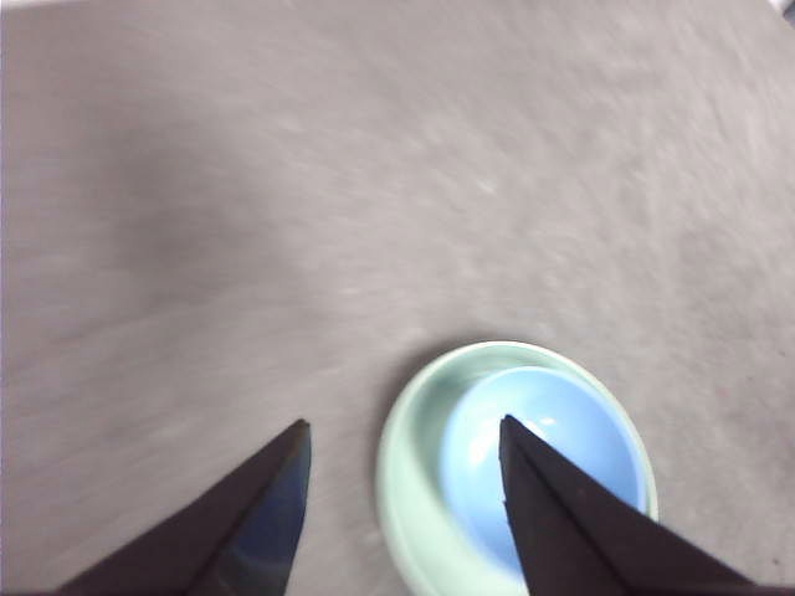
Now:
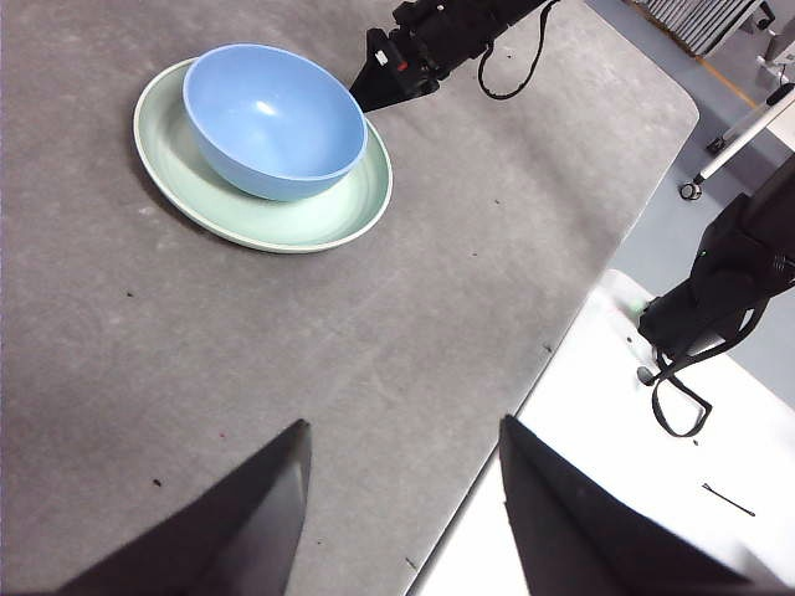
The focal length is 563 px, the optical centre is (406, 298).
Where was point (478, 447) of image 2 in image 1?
out of view
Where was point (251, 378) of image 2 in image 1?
out of view
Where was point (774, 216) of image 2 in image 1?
out of view
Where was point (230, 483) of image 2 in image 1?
on the gripper
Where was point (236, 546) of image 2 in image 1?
on the gripper
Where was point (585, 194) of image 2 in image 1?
out of view
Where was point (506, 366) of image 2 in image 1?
out of view
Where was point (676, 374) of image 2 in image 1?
out of view
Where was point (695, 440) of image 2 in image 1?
out of view
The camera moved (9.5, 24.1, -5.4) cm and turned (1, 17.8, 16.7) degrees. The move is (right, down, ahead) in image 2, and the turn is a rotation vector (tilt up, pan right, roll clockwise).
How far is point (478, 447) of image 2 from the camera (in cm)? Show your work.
Match in image 1: out of view, so can't triangulate
Estimated depth: about 41.2 cm
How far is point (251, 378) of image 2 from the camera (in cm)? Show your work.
Match in image 1: out of view, so can't triangulate
Estimated depth: about 37.0 cm
